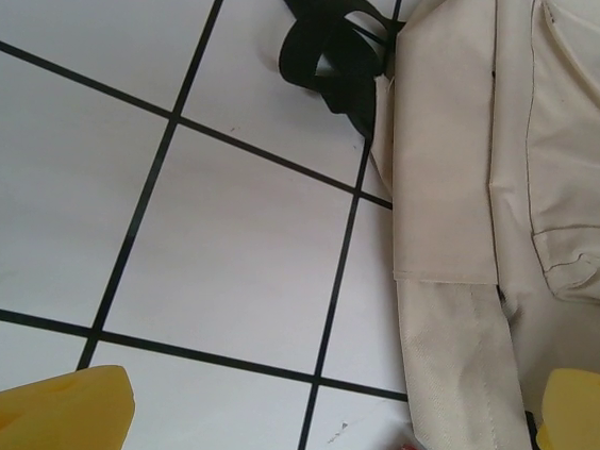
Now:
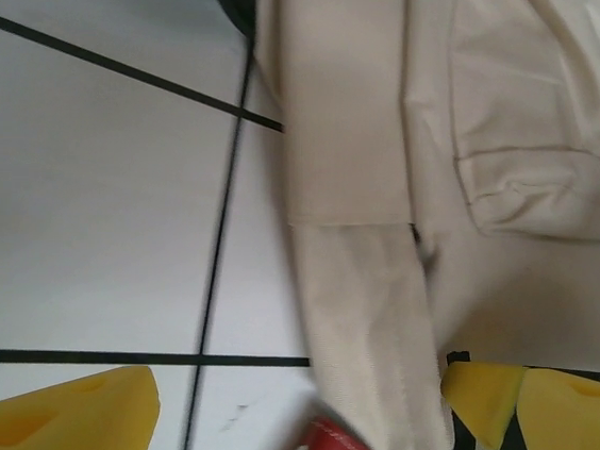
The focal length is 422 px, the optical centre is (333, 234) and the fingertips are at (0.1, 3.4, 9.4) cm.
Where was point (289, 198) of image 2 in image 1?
[394, 259]
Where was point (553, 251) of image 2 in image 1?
out of view
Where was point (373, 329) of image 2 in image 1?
[464, 372]
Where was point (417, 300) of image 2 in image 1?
[503, 350]
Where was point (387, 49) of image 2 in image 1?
[476, 146]
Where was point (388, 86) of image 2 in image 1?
[477, 175]
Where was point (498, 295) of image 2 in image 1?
[576, 355]
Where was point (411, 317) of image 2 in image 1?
[498, 364]
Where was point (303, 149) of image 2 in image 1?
[407, 222]
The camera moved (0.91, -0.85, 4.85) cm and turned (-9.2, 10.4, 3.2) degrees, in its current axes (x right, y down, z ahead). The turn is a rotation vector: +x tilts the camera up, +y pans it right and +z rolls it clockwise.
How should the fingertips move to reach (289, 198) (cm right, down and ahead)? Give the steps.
Match in image 1: (394, 259)
Lens distortion: small
With the camera's turn undone = (394, 259) rotated by (9.2, -10.4, -3.2) degrees = (316, 190)
Disparity in x = 316 - 289 = 27 px
Pixels from centre = 316 - 333 = -17 px
Depth = (focal length * move right - pixels from centre * move ahead) / disparity = (422 * 0.91 - (-17) * 4.85) / 27 = (384.02 - (-82.45)) / 27 = 466.47 / 27 = 17.3 cm
Right of the camera = (x - centre x) * depth / focal length = (289 - 333) * 17.3 / 422 = -1.8 cm
Down from the camera = (y - centre y) * depth / focal length = (198 - 234) * 17.3 / 422 = -1.5 cm
Offset = (right, down, depth) - fingertips = (-1.8, -1.5, 17.3) - (0.1, 3.4, 9.4) = (-1.9, -4.9, 7.9) cm
Is that point where the fingertips would close? no
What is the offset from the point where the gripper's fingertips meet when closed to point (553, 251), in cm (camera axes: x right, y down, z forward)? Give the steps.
Match in image 1: out of view, so can't triangulate
Estimated depth ~ 23.6 cm
Right of the camera = (x - centre x) * depth / focal length = (553 - 333) * 23.6 / 422 = 12.3 cm
Down from the camera = (y - centre y) * depth / focal length = (251 - 234) * 23.6 / 422 = 1.0 cm
Offset = (right, down, depth) - fingertips = (12.3, 1.0, 23.6) - (0.1, 3.4, 9.4) = (12.2, -2.4, 14.2) cm
Is that point where the fingertips would close? no
